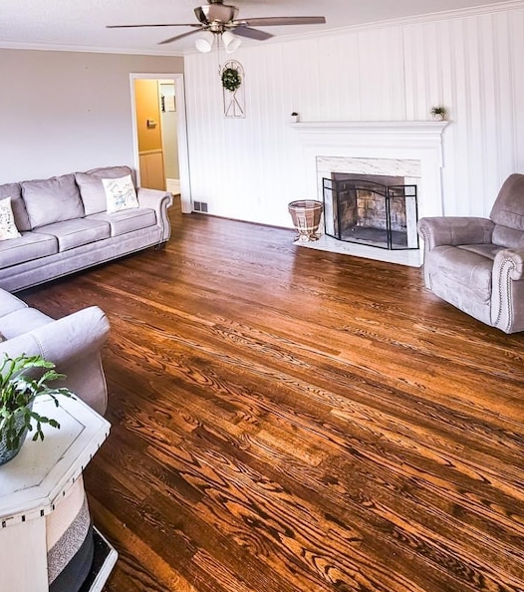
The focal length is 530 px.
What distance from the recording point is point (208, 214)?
316 inches

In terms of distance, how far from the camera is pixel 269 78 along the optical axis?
22.3 ft

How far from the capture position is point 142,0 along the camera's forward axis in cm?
403

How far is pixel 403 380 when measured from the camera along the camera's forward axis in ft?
10.5

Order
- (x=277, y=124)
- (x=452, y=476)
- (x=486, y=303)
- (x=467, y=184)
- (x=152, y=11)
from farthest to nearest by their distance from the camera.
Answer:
(x=277, y=124), (x=467, y=184), (x=152, y=11), (x=486, y=303), (x=452, y=476)

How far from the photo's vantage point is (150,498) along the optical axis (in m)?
2.26

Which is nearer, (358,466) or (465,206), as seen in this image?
(358,466)

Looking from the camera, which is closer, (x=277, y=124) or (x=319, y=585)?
(x=319, y=585)

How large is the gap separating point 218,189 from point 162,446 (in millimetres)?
5699

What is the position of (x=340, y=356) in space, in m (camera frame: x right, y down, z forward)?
(0.52, 0.41, 3.54)

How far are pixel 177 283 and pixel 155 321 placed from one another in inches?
38.4

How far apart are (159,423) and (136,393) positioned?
0.37 m

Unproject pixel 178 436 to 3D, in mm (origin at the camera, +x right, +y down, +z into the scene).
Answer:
(-432, 727, 2699)

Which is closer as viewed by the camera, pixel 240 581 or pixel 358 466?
pixel 240 581

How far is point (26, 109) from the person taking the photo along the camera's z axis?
5988 millimetres

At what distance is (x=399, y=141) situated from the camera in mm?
5617

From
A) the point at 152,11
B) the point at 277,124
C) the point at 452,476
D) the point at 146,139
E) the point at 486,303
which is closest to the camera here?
the point at 452,476

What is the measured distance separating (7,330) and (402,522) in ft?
7.81

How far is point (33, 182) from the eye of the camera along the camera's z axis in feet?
19.0

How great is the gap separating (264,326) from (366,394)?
3.98 feet

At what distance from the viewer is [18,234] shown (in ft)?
17.0

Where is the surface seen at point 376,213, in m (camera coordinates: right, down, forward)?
(1.36, -0.98, 6.34)

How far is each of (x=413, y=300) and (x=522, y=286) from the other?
106 centimetres
